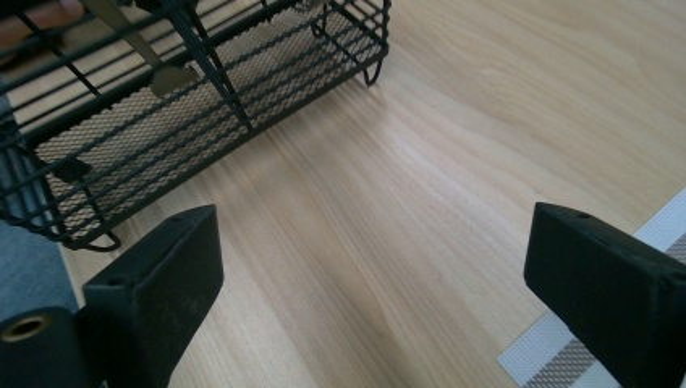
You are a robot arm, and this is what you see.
what depth is the surface at (549,240) at
Use centimeters. No need to be exact. Reply in plain English.
The estimated depth of the surface at (549,240) from the camera is 9 centimeters.
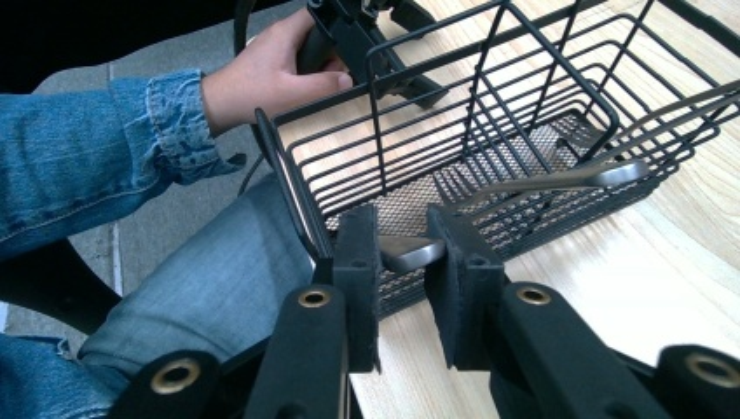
what depth is the surface at (170,233) at
Use centimeters. No need to be exact. Reply in plain English.
The estimated depth of the surface at (170,233) from the camera is 108 centimeters.
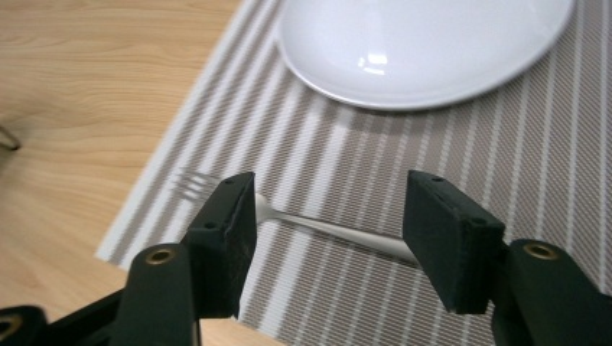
what depth is the fork near (325,229) at
Use centimeters. No need to be exact. Reply in plain English.
The estimated depth of the fork near (325,229) from the camera is 19 centimeters.
